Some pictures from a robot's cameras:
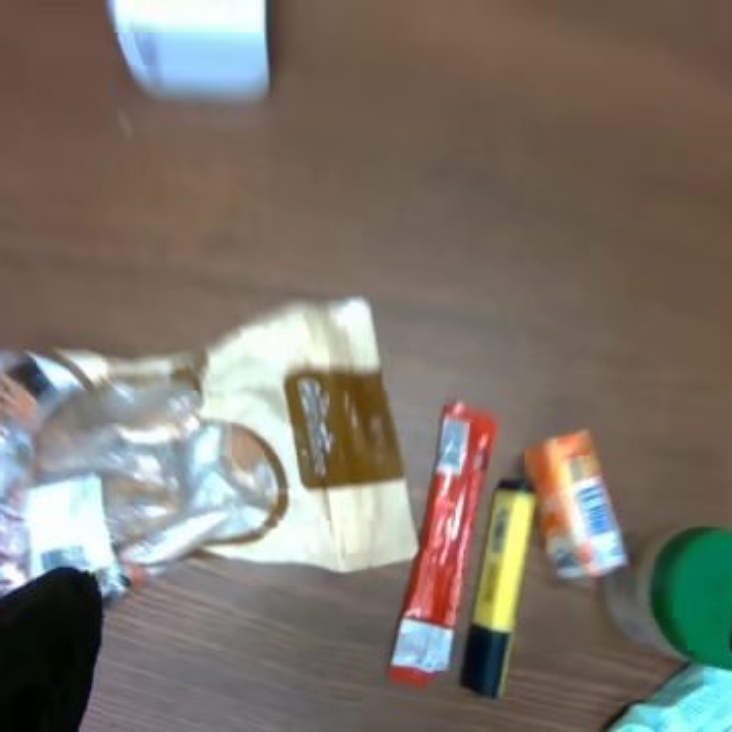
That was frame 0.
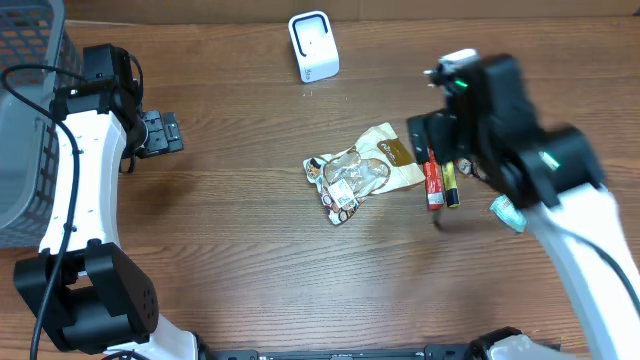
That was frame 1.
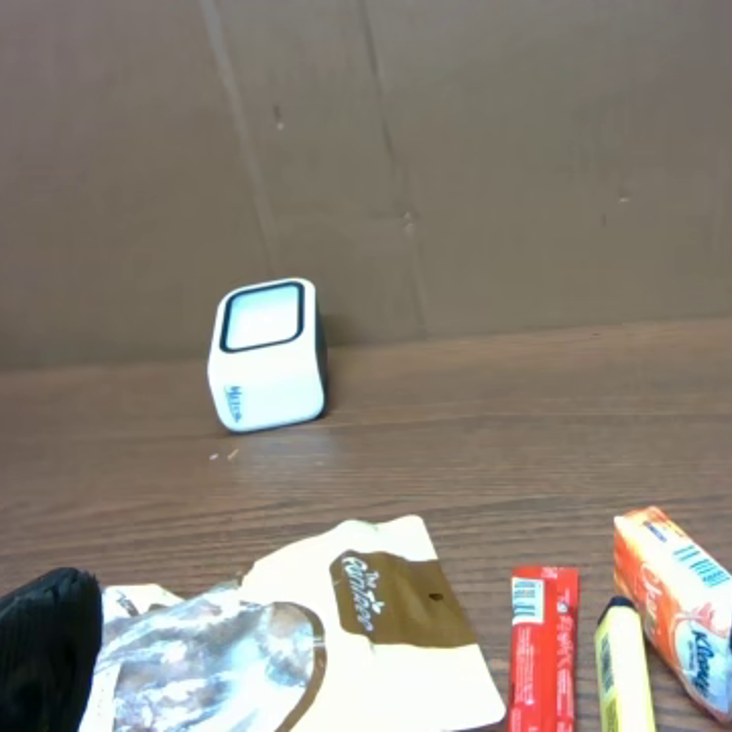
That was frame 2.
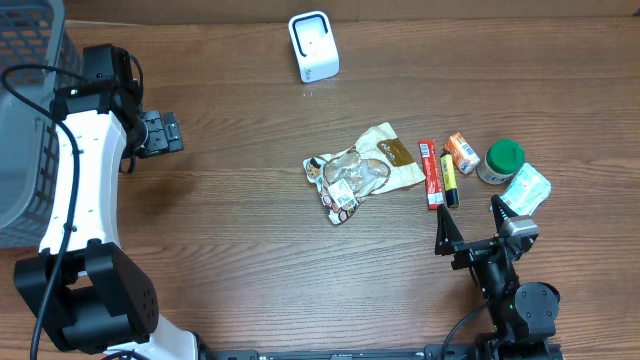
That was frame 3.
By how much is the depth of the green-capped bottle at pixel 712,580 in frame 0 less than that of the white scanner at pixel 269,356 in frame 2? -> 0.213 m
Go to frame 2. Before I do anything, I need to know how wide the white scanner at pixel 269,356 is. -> 0.094 m
